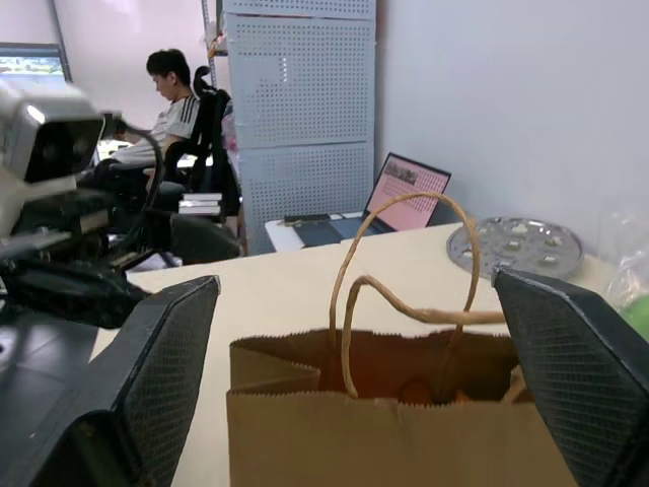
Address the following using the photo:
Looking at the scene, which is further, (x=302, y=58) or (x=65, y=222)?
(x=302, y=58)

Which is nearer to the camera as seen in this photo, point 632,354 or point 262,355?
point 632,354

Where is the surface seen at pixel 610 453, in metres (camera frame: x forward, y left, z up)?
(0.064, -0.047, -0.034)

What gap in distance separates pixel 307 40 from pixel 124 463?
1200 mm

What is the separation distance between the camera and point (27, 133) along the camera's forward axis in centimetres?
17.4

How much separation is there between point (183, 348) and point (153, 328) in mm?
11

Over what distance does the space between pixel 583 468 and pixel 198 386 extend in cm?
7.7

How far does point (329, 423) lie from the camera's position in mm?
190

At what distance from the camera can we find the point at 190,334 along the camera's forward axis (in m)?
0.084

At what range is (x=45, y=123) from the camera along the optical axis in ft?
0.572

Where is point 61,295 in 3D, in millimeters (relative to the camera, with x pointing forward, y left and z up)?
(182, 120, -24)

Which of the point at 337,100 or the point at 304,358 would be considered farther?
the point at 337,100

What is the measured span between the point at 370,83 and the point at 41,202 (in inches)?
44.17

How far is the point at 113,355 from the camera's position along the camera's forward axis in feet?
0.214

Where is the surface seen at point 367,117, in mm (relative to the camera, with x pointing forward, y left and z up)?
(1215, -144, 387)

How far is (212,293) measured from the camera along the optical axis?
0.332ft

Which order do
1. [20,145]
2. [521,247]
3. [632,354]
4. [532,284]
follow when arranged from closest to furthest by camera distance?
[632,354] < [532,284] < [20,145] < [521,247]

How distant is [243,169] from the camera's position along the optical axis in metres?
1.207

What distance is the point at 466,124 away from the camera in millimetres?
883

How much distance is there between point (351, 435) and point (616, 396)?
14.7cm

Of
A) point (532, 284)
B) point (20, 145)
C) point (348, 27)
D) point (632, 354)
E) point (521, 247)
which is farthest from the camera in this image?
point (348, 27)

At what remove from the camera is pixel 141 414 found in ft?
0.204

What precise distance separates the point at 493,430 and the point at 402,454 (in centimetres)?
4.3
